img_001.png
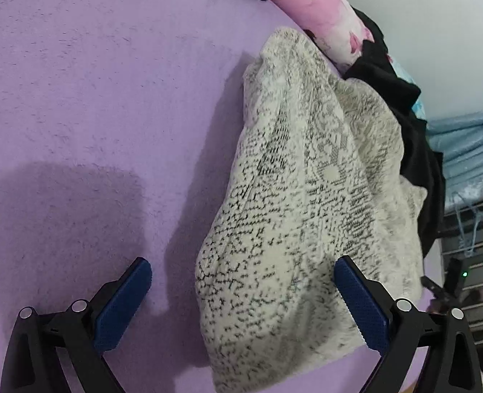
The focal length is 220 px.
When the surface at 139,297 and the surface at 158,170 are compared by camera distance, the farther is the surface at 158,170.
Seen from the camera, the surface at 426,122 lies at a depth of 42.4cm.
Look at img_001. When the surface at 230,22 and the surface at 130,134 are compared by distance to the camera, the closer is the surface at 130,134.
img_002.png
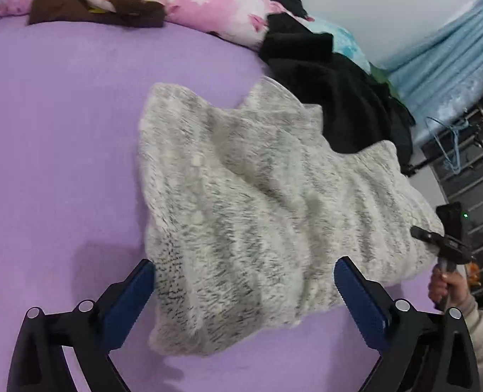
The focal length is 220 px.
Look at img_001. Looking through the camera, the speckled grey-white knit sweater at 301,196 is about 11.6cm away.
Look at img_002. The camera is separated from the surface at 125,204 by 21.0cm.
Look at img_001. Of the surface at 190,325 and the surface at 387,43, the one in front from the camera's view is the surface at 190,325.
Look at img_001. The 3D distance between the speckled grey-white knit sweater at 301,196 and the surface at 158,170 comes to 7.7cm.
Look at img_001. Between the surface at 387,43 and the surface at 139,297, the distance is 126.6cm.
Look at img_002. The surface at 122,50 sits 31.8cm from the camera.
